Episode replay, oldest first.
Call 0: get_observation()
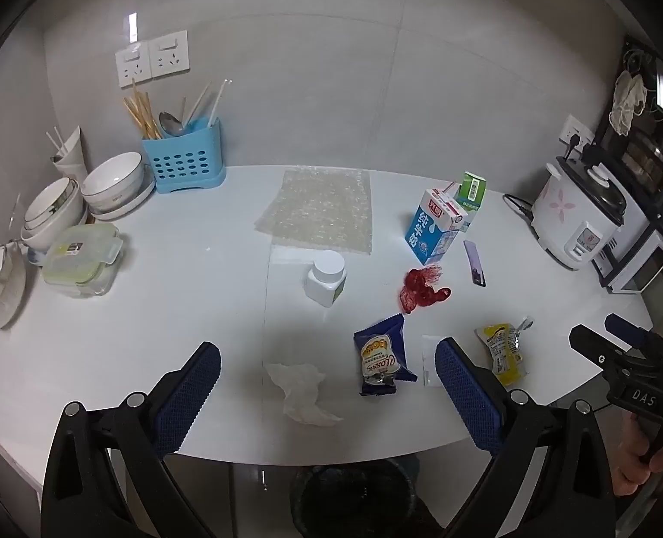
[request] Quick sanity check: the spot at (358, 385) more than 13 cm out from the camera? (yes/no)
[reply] yes
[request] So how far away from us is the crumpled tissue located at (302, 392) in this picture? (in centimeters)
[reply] 28 cm
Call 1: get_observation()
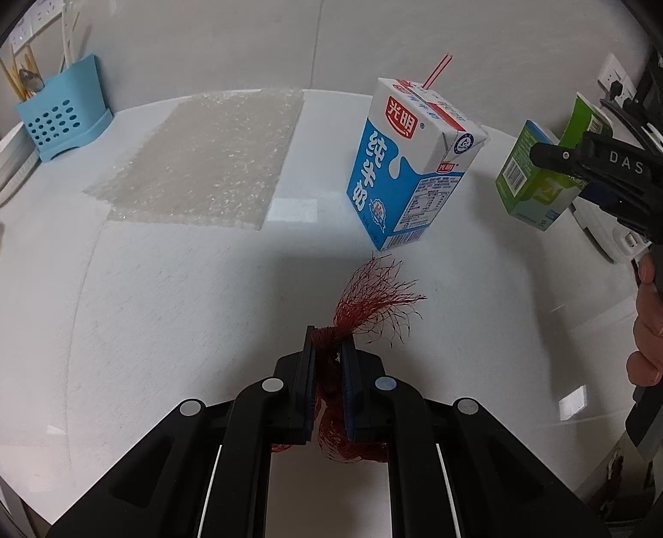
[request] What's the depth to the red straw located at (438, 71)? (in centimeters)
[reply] 28 cm
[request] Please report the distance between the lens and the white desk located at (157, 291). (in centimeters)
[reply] 16 cm
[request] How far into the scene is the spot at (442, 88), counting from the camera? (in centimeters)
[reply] 31 cm
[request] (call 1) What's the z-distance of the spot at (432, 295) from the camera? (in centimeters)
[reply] 19 cm
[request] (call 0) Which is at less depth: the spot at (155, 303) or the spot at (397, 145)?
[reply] the spot at (155, 303)
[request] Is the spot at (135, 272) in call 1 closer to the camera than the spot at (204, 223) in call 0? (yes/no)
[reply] yes
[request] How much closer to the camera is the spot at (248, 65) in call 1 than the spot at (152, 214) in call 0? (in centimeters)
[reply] 16 cm
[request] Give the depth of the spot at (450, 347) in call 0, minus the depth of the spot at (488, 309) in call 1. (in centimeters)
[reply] -10 cm
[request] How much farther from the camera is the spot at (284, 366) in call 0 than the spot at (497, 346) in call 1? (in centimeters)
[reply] 12 cm
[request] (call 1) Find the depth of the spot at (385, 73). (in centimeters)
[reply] 30 cm
